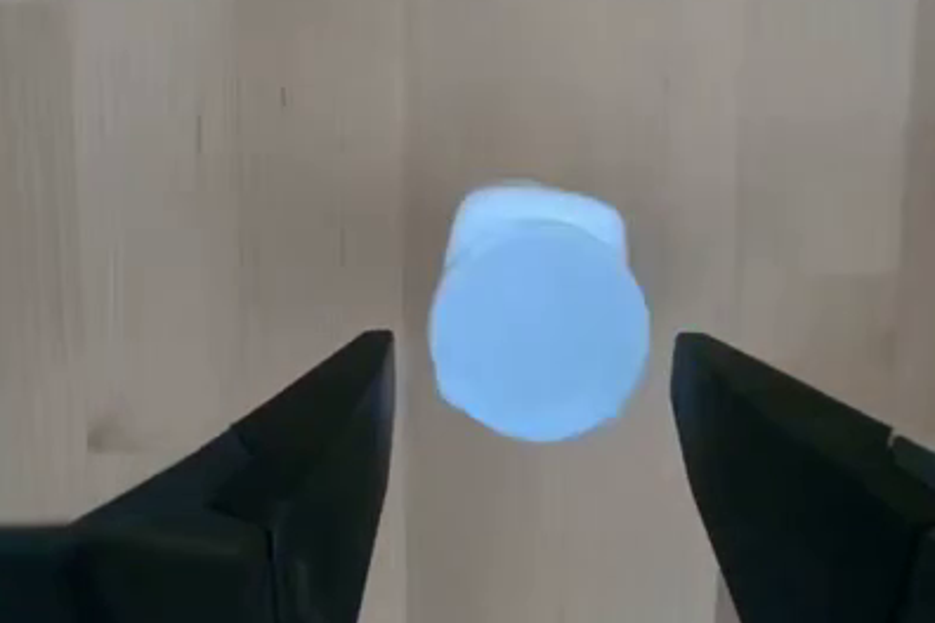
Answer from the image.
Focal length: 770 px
The white medicine bottle: how wide?
~1.5 inches
Quick one: depth of the white medicine bottle?
~5.3 inches
